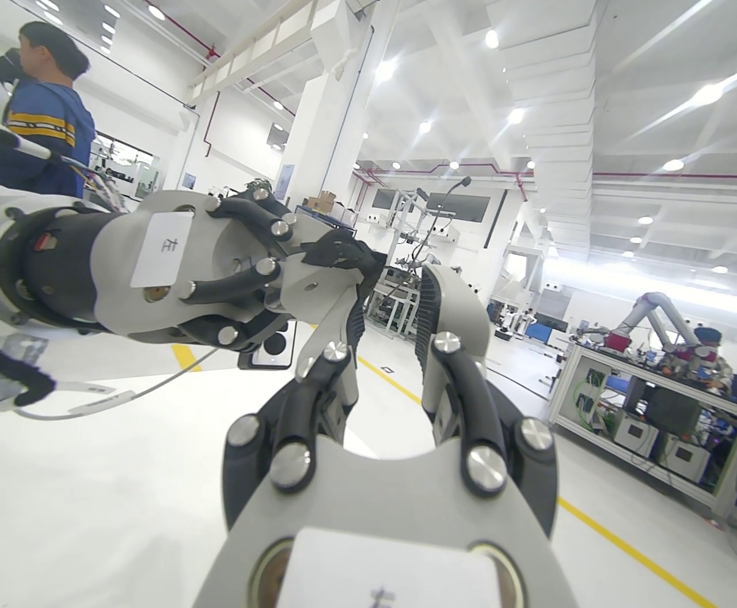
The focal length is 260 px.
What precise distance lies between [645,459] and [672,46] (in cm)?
512.6

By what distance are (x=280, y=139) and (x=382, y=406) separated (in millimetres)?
8213

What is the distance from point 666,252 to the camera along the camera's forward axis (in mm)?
5842

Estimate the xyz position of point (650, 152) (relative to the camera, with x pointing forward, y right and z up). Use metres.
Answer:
(4.710, 4.777, 2.420)

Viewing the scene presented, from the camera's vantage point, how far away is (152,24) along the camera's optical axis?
5689mm

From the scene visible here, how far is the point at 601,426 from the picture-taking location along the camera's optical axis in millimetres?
2458

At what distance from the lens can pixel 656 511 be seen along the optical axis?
1.802m

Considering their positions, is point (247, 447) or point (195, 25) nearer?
point (247, 447)

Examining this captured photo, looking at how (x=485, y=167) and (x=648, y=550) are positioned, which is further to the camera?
(x=485, y=167)

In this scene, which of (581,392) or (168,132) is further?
(168,132)

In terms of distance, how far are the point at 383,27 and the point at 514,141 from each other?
3.373m

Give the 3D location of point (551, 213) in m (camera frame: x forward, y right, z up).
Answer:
(6.351, 4.004, 1.758)

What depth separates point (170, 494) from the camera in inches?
12.37

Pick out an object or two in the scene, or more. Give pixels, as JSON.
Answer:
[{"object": "zip tie", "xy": [347, 253]}]

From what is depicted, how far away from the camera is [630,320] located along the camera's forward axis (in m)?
2.762

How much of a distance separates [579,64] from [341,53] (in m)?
3.822

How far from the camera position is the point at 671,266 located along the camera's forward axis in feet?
18.889

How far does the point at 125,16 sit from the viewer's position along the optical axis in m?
5.537
